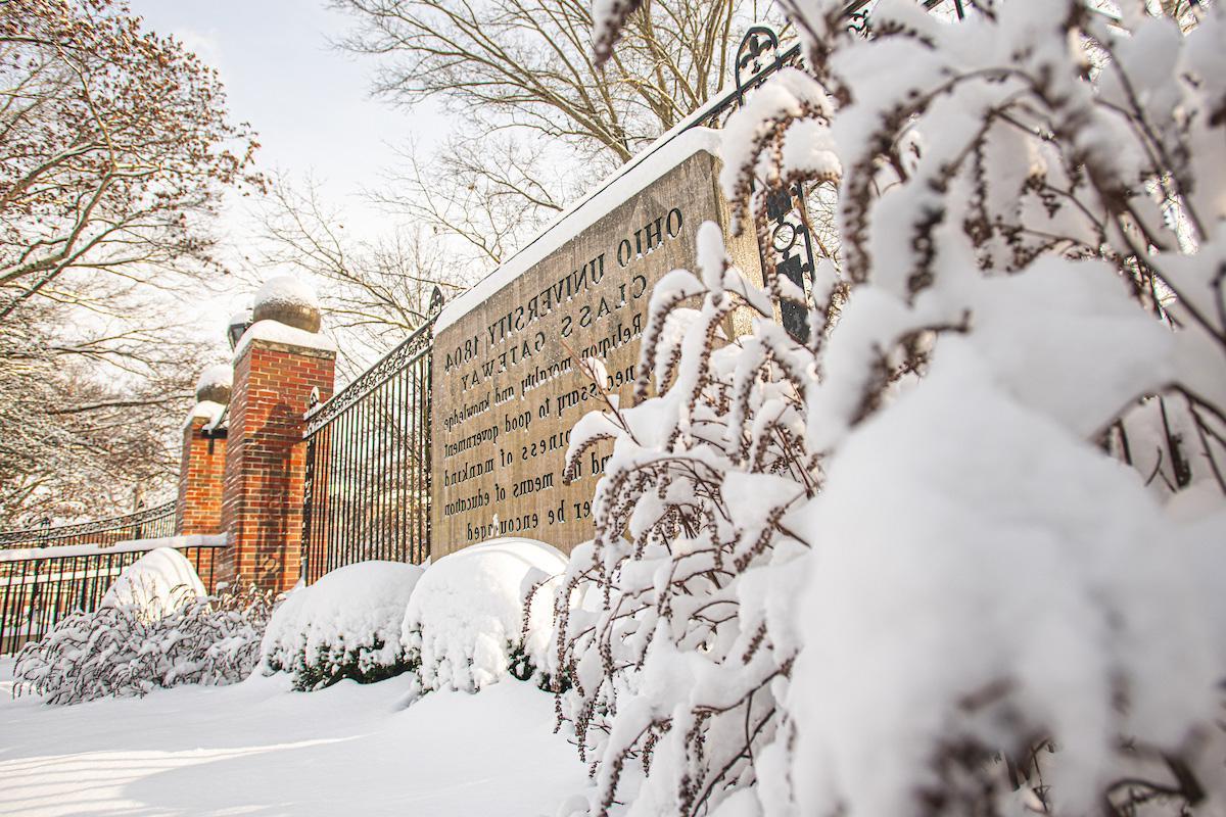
What is the distance between the camera and the rounded snow mound on bush at 342,626? Roughly is fine. Use a full sentence.
The camera is separated from the rounded snow mound on bush at 342,626 by 4.4 m.
I want to know how far the rounded snow mound on bush at 342,626 is from the stone gateway monument at 545,343. Roughly is fine. Use a full sentence.
The vector from the rounded snow mound on bush at 342,626 to the stone gateway monument at 545,343 has a length of 2.0 m.
